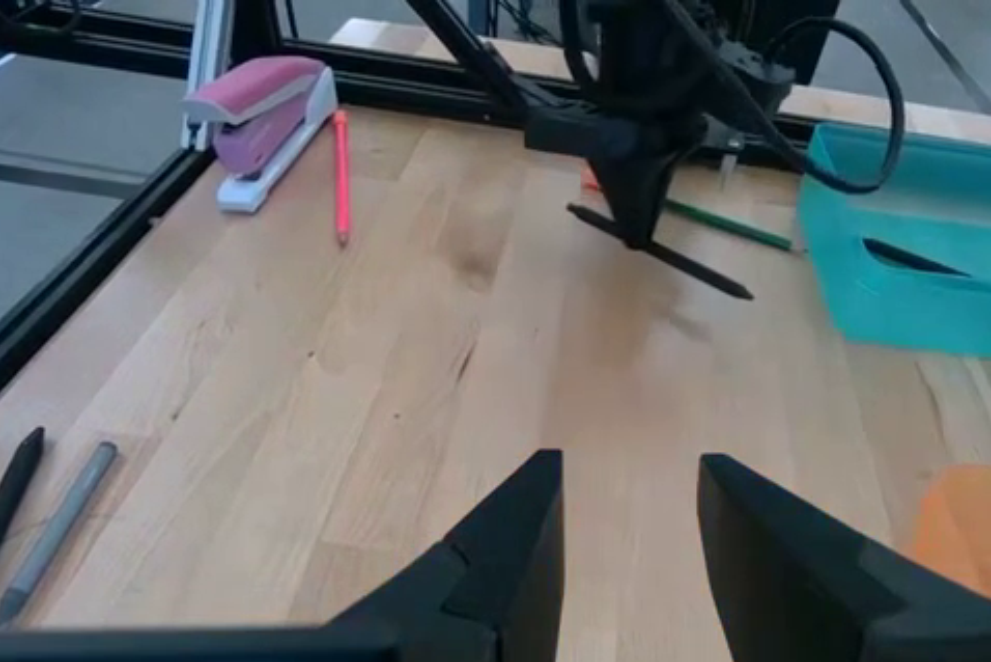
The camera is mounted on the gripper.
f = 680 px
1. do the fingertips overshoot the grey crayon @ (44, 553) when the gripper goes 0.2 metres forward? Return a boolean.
True
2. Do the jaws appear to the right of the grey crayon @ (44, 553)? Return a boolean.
True
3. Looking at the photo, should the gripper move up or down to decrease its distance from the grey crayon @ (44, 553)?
Down
